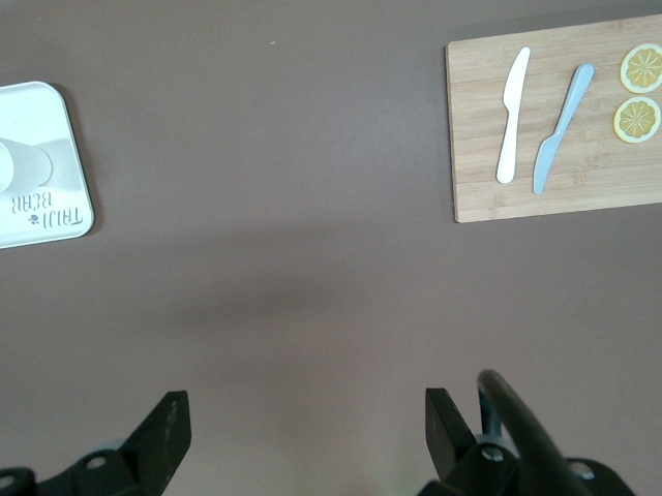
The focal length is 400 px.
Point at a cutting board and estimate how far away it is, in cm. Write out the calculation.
Pixel: (478, 134)
Opposite edges: (549, 29), (567, 211)
Apparent span = √((567 - 549)² + (211 - 29)²) = 183 px
Physical span ≈ 23.9 cm
Distance = focal length × physical span / apparent span = 400 × 23.9 / 183 = 52.2 cm
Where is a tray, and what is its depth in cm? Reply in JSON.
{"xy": [42, 221], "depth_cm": 59.1}
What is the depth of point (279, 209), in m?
0.58
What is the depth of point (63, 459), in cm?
66.9
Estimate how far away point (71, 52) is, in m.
0.55
